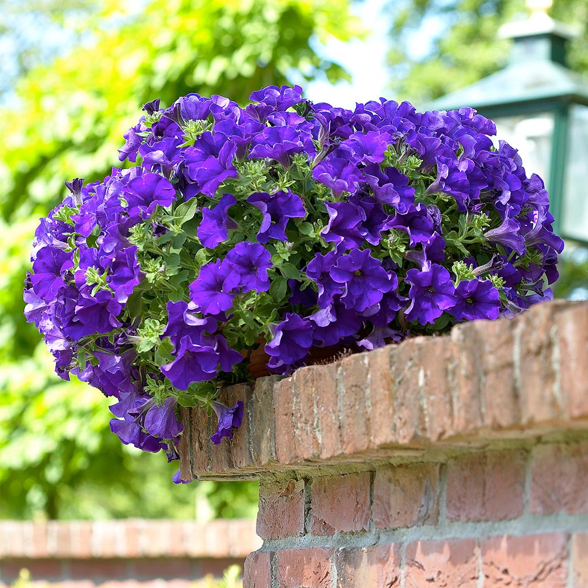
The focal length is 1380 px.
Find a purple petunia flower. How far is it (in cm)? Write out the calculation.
Location: (361, 279)
Edges: (348, 254), (374, 303)
Span in the image = √((374 - 348)² + (303 - 254)²) = 55 px
Physical span ≈ 5.7 cm
Distance from the camera = focal length · physical span / span in the image = 1380 · 5.7 / 55 = 143.0 cm
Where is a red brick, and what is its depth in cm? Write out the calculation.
Location: (537, 366)
Edges: (536, 305), (540, 423)
Span in the image = √((540 - 536)² + (423 - 305)²) = 118 px
Physical span ≈ 9.7 cm
Distance from the camera = focal length · physical span / span in the image = 1380 · 9.7 / 118 = 113.4 cm
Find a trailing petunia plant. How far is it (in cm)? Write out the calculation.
Location: (279, 246)
Edges: (28, 308), (543, 184)
Span in the image = √((543 - 28)² + (308 - 184)²) = 530 px
Physical span ≈ 56.5 cm
Distance from the camera = focal length · physical span / span in the image = 1380 · 56.5 / 530 = 147.1 cm
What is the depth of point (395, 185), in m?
1.484
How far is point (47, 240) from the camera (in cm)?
157.4
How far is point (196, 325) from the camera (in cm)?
140.7
